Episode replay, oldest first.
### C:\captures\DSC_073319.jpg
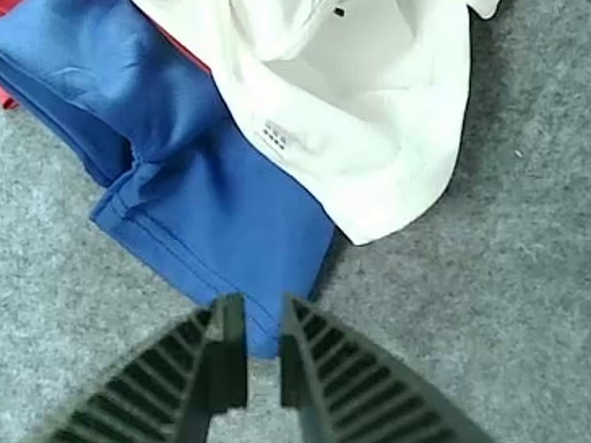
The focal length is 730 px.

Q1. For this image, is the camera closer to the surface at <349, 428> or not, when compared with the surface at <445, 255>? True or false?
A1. true

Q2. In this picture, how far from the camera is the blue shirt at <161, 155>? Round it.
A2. around 11 inches

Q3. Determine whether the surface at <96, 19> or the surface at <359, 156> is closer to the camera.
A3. the surface at <359, 156>

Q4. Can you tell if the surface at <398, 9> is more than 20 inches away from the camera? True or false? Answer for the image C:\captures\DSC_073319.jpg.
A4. false

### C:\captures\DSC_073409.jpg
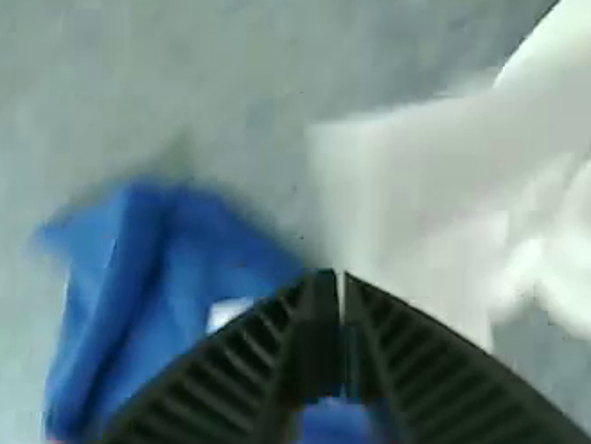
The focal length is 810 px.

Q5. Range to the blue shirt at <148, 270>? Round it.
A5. around 13 inches

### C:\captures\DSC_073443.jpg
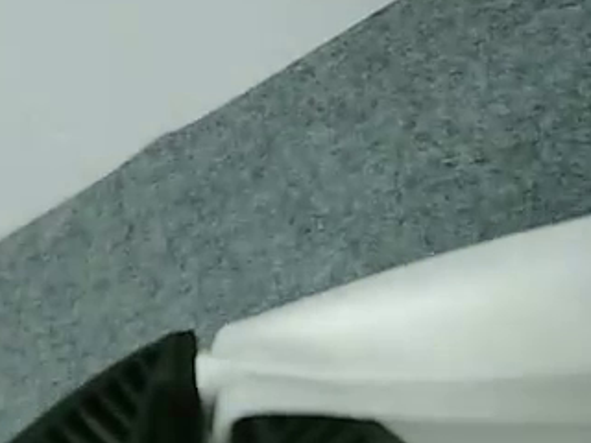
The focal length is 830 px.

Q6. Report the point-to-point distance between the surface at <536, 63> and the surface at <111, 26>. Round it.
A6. around 8 inches

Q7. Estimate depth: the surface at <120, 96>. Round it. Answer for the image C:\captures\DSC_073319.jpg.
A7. around 10 inches

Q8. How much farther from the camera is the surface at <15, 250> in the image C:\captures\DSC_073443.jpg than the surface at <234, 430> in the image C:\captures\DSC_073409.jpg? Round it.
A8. 15 inches

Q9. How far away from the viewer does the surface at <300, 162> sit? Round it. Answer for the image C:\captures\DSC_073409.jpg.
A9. around 14 inches

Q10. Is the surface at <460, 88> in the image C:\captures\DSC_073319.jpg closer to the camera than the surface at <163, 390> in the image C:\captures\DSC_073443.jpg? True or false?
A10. false

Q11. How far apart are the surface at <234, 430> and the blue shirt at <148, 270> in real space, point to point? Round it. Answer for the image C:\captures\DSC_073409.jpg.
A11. around 10 inches

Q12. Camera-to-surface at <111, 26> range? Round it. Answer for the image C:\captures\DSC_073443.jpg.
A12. around 15 inches

